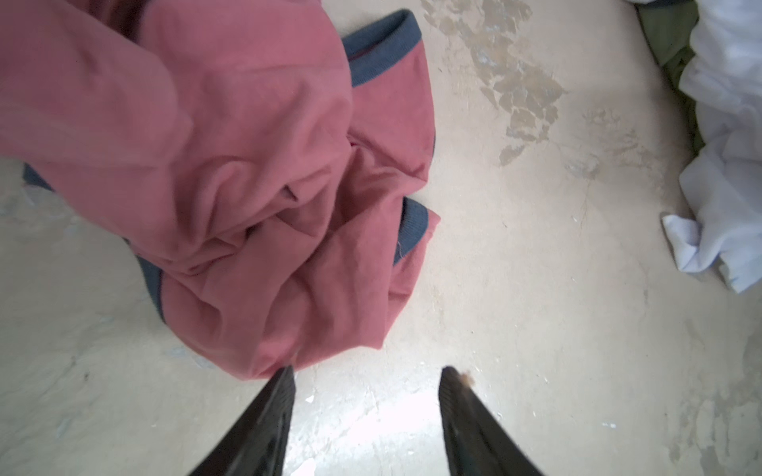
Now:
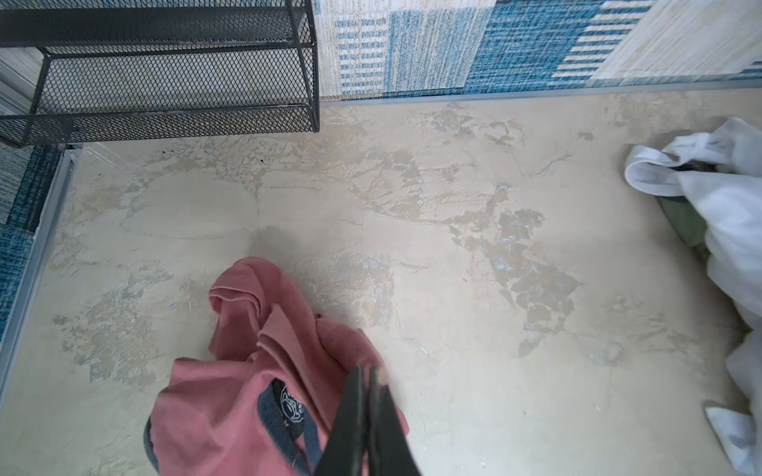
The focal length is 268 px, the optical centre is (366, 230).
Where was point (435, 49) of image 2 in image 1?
out of view
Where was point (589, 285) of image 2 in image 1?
[573, 94]
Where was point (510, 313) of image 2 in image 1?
[492, 116]
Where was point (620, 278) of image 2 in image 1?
[601, 90]
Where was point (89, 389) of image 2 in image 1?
out of view
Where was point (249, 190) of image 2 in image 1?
out of view
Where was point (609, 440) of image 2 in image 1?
[584, 250]
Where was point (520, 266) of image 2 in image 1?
[505, 63]
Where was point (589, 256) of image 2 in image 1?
[575, 62]
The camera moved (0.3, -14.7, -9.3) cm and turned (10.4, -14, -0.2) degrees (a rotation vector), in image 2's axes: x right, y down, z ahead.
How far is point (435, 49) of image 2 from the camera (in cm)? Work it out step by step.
Same point in image 1: out of view, so can't triangulate
Depth by eye ~ 37.1 cm
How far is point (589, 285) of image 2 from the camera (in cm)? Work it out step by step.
Same point in image 1: (573, 94)
Lens distortion: small, but non-square pixels can throw off triangulation
Depth by eye ~ 32.6 cm
